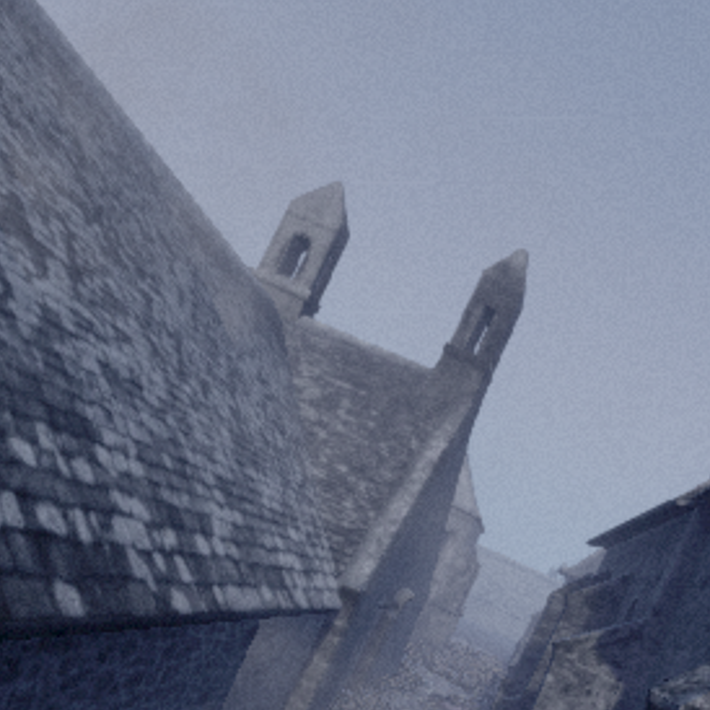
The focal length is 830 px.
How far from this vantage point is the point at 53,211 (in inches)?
386

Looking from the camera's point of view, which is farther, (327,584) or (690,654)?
(327,584)

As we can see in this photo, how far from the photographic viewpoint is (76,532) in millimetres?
6558

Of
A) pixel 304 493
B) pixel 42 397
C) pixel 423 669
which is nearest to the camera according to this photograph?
pixel 42 397

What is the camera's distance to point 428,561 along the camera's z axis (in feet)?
82.5

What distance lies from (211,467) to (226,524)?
84 centimetres

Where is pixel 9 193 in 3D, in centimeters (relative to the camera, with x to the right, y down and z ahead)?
(-332, -147, 879)

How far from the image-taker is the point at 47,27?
13340 millimetres

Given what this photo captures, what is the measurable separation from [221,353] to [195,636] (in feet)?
21.0

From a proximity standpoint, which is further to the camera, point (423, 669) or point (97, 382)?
point (423, 669)

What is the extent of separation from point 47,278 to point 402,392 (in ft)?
46.1

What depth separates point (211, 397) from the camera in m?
12.5

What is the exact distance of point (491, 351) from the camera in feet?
72.9

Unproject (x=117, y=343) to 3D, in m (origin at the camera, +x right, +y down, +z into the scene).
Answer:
(-2.58, -0.04, 9.59)

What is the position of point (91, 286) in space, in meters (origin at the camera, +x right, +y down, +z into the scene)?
(-2.87, -0.66, 9.74)

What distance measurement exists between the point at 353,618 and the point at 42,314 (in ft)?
30.9

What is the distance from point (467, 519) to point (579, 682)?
31194 millimetres

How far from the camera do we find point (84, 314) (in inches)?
356

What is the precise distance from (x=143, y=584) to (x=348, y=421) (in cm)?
1323

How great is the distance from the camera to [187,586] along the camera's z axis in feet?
26.9

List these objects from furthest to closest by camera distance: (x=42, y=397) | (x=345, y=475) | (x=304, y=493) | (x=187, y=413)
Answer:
(x=345, y=475), (x=304, y=493), (x=187, y=413), (x=42, y=397)

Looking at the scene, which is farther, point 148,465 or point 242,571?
point 242,571

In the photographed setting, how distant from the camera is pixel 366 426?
2030 centimetres
